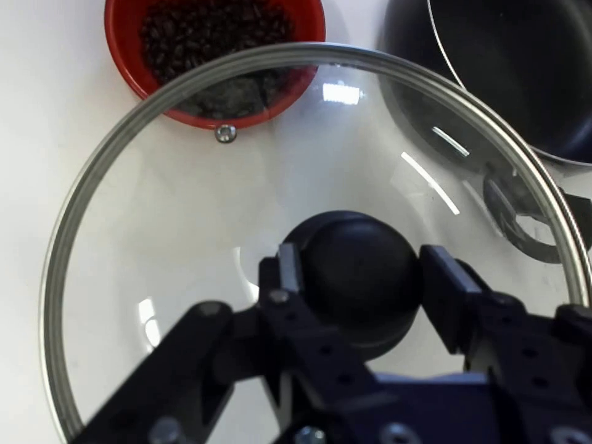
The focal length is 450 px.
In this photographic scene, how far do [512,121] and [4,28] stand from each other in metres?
0.448

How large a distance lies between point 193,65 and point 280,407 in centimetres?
31.2

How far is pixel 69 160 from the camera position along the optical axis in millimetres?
357

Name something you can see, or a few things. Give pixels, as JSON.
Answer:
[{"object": "lid", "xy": [189, 234]}]

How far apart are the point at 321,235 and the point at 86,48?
31.1cm

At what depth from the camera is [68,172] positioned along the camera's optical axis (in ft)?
1.168

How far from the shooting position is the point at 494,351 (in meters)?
0.100

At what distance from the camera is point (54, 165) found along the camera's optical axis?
354mm

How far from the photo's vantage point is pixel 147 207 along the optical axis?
8.29 inches

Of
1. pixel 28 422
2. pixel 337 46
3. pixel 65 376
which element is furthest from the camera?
pixel 28 422

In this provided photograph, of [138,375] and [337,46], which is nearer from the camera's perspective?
[138,375]

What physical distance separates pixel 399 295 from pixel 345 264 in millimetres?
21

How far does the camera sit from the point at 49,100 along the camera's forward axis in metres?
0.358

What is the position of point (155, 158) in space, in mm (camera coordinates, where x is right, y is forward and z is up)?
(-69, 217, 31)

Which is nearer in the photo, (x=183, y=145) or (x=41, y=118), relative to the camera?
(x=183, y=145)

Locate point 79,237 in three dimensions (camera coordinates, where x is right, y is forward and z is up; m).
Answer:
(-0.099, 0.203, -0.007)

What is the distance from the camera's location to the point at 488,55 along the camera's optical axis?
17.23 inches

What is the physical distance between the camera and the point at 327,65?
238 mm
